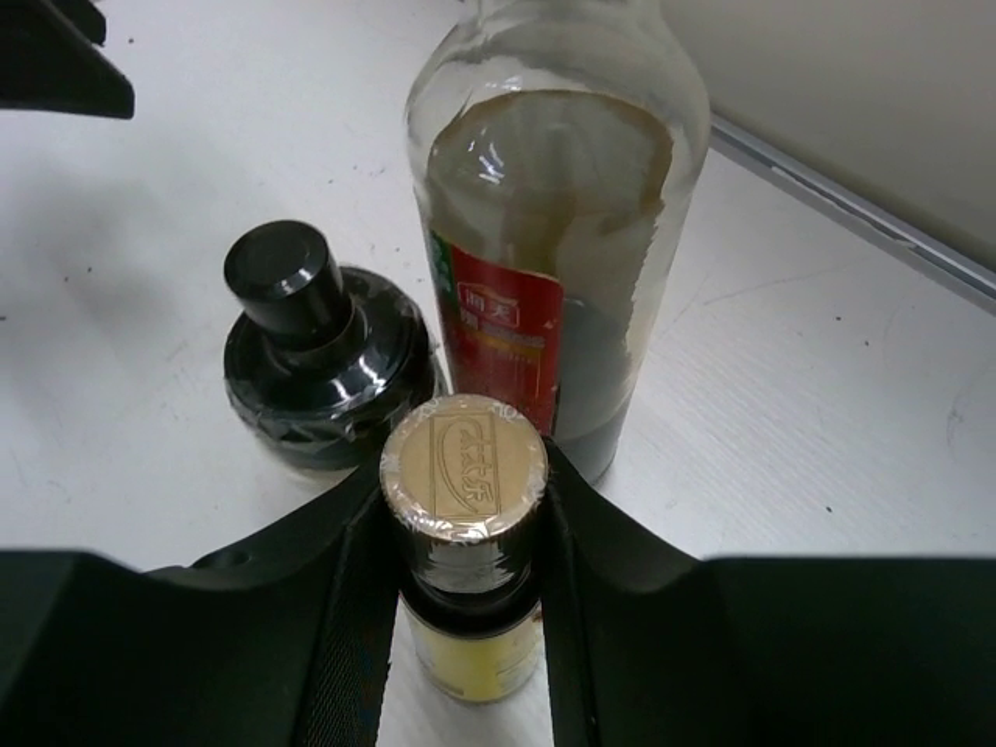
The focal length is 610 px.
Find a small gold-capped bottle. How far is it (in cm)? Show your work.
Location: (464, 459)
Edge pixels: (400, 549), (533, 549)
Apparent span = 533 - 400 = 133 px
Physical span ≈ 2.4 cm
Distance from the camera = focal length × physical span / apparent span = 610 × 2.4 / 133 = 11.0 cm
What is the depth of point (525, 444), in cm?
10.5
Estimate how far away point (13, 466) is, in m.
0.275
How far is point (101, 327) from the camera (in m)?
0.314
